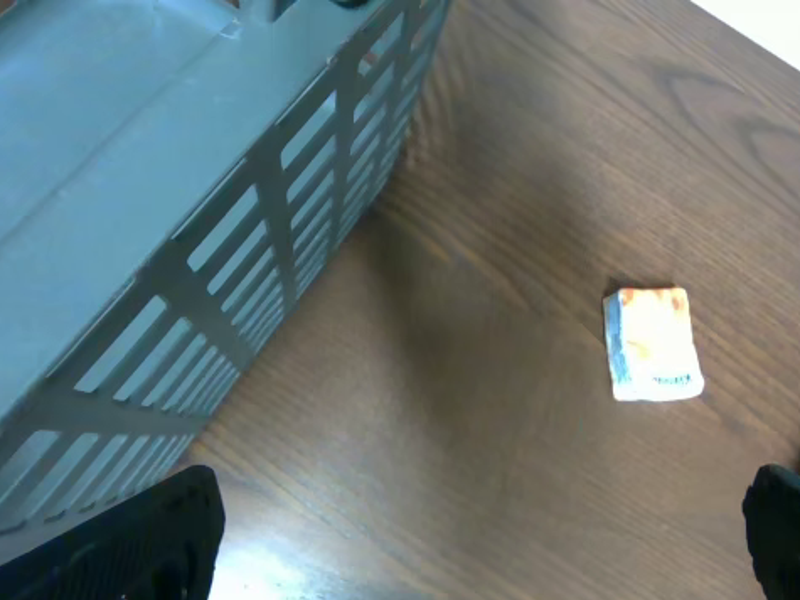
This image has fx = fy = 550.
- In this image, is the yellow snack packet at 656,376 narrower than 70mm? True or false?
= True.
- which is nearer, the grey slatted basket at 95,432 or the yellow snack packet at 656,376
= grey slatted basket
